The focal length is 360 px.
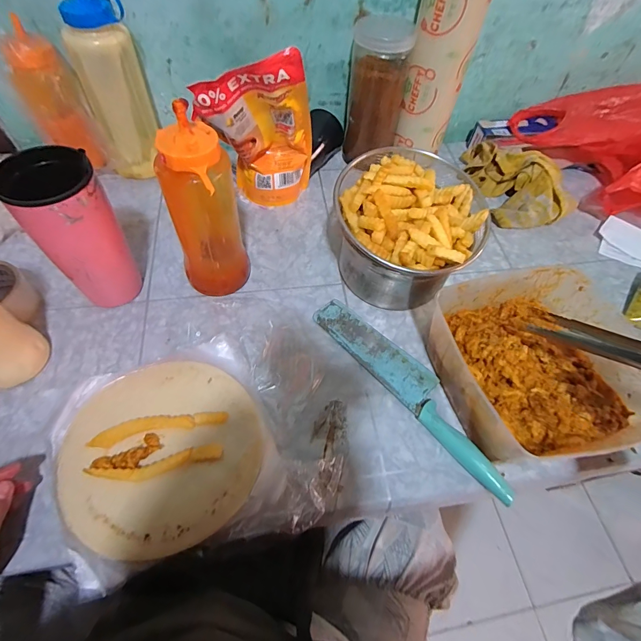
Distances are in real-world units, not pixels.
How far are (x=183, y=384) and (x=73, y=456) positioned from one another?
11.9cm

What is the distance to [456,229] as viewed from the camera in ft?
1.440

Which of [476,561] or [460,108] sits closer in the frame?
[460,108]

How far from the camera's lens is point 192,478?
1.164ft

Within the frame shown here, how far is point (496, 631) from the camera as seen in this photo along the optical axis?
2.969 feet

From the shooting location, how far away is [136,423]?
0.381m

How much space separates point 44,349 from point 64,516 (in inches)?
7.74

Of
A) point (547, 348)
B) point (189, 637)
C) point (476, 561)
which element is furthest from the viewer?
point (476, 561)

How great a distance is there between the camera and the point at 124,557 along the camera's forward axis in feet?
1.045

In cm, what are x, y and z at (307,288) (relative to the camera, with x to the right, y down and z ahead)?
(-1.8, -4.7, 52.4)

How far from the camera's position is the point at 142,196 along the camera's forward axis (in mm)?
616

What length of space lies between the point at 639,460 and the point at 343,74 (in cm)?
68.7

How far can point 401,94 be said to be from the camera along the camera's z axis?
1.893 feet

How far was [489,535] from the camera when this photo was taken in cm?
103.2

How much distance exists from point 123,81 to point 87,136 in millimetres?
113

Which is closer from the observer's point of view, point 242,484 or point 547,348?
point 242,484

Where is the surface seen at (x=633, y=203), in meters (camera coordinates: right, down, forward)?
(0.527, -0.196, 0.611)

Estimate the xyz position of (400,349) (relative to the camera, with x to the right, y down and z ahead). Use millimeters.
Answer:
(104, 38, 476)

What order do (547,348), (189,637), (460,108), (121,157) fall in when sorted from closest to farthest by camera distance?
1. (189,637)
2. (547,348)
3. (121,157)
4. (460,108)

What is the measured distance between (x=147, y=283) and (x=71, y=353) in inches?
5.02

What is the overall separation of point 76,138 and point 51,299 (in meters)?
0.263

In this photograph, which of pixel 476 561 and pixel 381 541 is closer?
pixel 381 541

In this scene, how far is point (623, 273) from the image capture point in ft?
1.900
